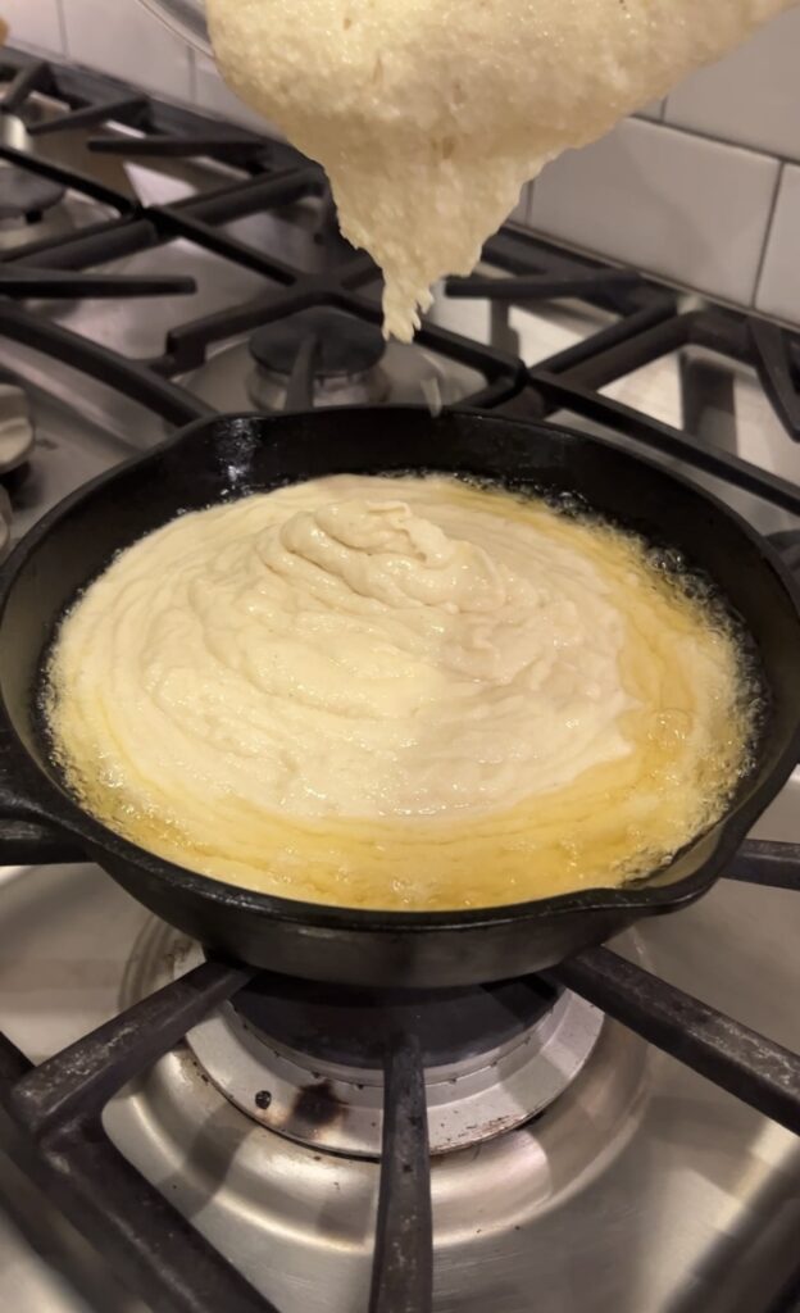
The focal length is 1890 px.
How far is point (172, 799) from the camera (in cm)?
58.7
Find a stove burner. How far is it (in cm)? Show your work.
Position in the image: (351, 1039)
Opposite edges: (190, 1046), (587, 1054)
Size in the image = √((587 − 190)² + (1054 − 1046)²) = 397 px
True size ≈ 11.7 cm
Depth = focal length × true size / size in the image = 1890 × 11.7 / 397 = 55.7 cm
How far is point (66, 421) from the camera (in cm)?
79.4
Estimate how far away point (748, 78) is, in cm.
78.6
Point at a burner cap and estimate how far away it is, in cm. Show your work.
Position in the image: (390, 1011)
Opposite edges: (232, 1005), (542, 1017)
Size in the image = √((542 − 232)² + (1017 − 1005)²) = 310 px
True size ≈ 9.1 cm
Depth = focal length × true size / size in the image = 1890 × 9.1 / 310 = 55.5 cm
